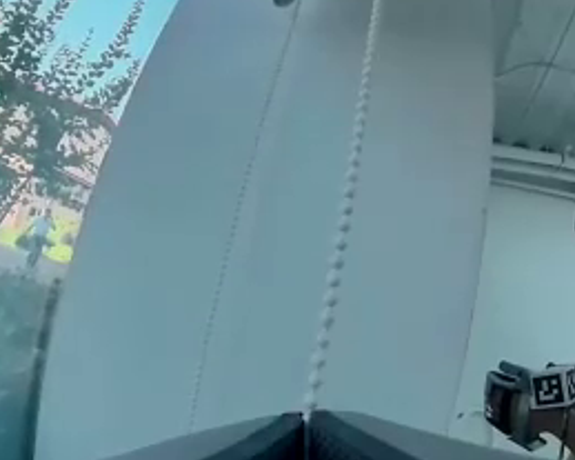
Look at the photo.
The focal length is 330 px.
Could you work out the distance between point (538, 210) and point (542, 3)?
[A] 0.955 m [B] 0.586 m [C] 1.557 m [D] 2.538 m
[C]
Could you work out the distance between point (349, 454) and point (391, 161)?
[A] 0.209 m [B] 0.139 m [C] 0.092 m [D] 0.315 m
[A]
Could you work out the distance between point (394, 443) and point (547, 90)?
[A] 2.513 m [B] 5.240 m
[A]
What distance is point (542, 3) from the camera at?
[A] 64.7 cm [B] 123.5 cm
[B]
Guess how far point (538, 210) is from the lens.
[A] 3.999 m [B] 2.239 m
[B]
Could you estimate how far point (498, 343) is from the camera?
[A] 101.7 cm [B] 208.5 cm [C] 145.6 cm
[B]
